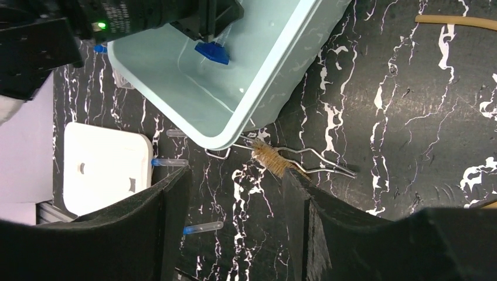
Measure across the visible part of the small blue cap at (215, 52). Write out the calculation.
Actual size ~ 5.0 cm
Opposite edges: (198, 43), (229, 60)
Size in pixels = sqrt((229 - 198)**2 + (60 - 43)**2) = 35 px
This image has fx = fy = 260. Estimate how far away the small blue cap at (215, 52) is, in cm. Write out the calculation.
Distance = focal length * actual size / size in pixels = 260 * 5.0 / 35 = 37.1 cm
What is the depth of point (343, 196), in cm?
32.8
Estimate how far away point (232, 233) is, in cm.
41.3
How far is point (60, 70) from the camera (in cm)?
62.9
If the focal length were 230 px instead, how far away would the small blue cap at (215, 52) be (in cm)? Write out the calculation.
Distance = focal length * actual size / size in pixels = 230 * 5.0 / 35 = 32.9 cm
